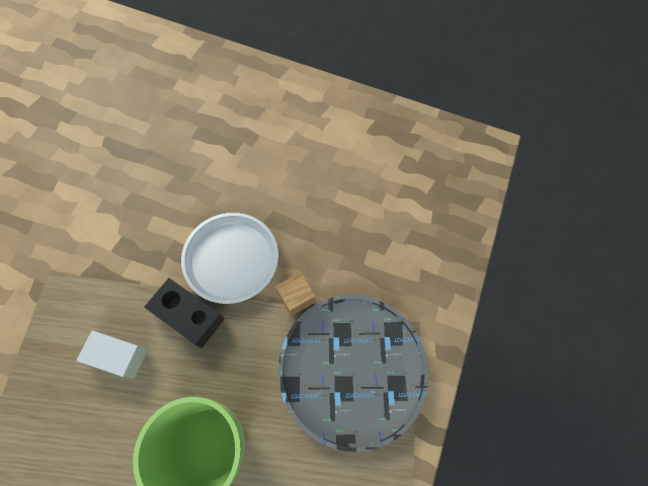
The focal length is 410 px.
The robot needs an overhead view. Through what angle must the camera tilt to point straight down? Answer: 21°
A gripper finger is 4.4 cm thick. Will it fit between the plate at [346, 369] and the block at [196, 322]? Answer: yes
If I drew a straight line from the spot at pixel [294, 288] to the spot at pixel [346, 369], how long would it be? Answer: 11.6 cm
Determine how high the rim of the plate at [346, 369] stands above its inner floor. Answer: 1.3 cm
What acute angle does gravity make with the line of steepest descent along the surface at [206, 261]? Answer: 90°
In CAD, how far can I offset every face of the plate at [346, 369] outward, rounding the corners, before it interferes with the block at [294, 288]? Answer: 0.6 cm
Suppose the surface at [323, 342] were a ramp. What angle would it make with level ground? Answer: 0°
